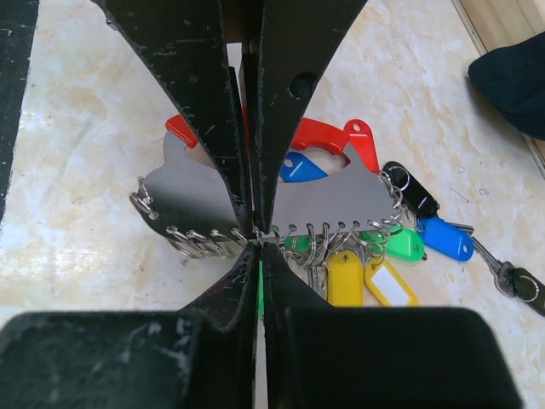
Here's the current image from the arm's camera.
how about pixel [88, 227], is it farther than 340 mm from the camera
Answer: Nope
how about pixel [50, 217], is it farther than 90 mm from the camera
Answer: Yep
how about pixel [2, 210], is it farther than 300 mm from the camera
Answer: Nope
how about pixel [499, 294], is it farther than 500 mm from the camera
Answer: Nope
how about pixel [196, 233], is it farther than 400 mm from the camera
Answer: Nope
how about pixel [203, 229], is it farther than 400 mm from the camera
Answer: Nope
